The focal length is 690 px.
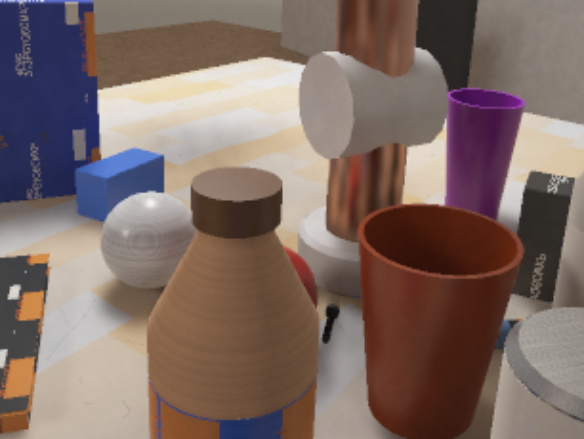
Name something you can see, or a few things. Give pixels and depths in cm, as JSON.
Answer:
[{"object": "cup", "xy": [432, 313], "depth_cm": 32.9}]

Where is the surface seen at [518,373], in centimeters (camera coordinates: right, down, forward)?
(7.5, 5.0, 23.1)

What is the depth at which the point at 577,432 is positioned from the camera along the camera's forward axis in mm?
215

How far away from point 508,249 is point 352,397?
12.3 cm

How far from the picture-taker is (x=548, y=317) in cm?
25.5

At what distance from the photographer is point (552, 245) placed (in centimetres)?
48.0

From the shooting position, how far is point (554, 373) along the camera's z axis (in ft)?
0.74

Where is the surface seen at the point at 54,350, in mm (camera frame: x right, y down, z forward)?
(-141, 76, 436)

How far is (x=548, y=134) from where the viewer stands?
2.861 ft

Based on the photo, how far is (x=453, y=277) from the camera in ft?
1.04

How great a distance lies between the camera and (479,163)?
1.901 feet

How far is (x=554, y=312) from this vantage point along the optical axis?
10.17 inches
